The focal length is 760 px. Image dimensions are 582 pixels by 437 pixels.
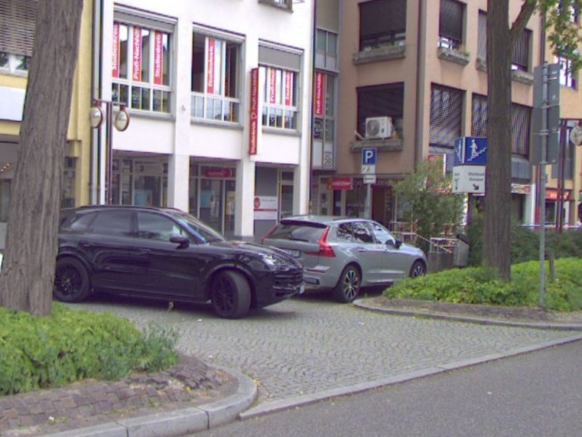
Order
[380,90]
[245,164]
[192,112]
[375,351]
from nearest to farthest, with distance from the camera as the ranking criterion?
1. [375,351]
2. [192,112]
3. [245,164]
4. [380,90]

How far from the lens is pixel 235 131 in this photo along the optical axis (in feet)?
83.0

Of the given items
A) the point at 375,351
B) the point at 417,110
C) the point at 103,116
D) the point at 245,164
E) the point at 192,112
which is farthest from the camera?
the point at 417,110

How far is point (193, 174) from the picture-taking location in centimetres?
2729

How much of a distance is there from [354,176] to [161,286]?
74.4 feet

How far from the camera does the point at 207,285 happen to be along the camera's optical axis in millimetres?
12476

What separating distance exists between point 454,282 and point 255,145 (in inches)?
495

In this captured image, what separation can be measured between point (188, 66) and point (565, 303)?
1388 centimetres

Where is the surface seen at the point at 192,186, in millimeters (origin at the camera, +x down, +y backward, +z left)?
(-1140, -27970, 3655)

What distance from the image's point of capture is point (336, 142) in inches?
1246

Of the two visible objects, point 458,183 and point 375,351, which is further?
point 458,183

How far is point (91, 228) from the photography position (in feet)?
42.2

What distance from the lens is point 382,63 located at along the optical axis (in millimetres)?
30741

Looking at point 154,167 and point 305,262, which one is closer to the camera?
point 305,262

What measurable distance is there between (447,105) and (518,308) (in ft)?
63.6

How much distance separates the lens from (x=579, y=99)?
134 ft

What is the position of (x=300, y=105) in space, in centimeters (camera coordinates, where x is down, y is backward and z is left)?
(-393, -2800, -27)

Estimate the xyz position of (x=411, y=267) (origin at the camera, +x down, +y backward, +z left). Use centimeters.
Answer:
(103, -1752, -258)

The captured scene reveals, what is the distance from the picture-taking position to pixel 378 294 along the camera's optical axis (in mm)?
16664

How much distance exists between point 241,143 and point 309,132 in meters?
3.61

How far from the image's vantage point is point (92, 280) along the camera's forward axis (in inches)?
498

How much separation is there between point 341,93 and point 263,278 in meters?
20.7

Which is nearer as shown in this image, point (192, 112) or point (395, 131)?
point (192, 112)
